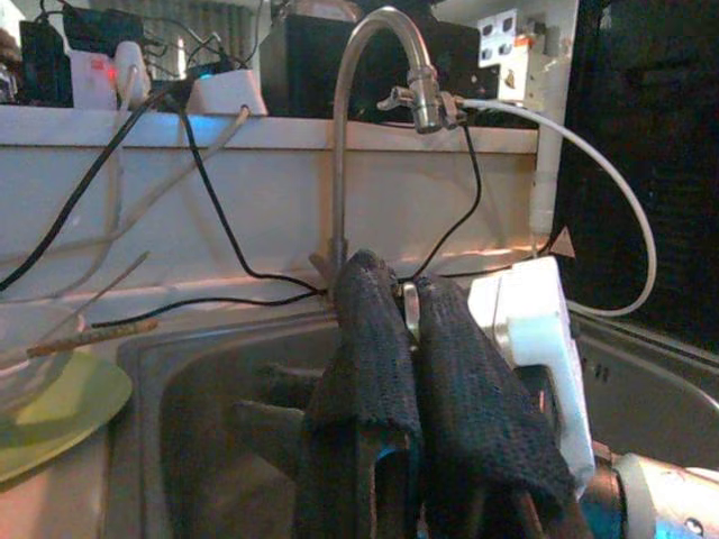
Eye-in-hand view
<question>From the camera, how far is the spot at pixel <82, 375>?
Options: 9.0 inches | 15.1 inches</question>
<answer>15.1 inches</answer>
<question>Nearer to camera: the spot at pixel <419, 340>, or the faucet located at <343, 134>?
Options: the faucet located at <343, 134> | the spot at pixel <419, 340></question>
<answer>the spot at pixel <419, 340></answer>
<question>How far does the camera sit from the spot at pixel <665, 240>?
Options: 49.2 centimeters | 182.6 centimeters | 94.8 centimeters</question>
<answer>49.2 centimeters</answer>
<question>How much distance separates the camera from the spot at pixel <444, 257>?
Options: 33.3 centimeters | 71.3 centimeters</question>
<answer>71.3 centimeters</answer>
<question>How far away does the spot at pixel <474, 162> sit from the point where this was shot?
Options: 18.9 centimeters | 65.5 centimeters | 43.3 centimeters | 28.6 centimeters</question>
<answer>65.5 centimeters</answer>
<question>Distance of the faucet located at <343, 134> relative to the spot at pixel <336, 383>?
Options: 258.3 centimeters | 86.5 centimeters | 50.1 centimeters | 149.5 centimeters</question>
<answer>50.1 centimeters</answer>
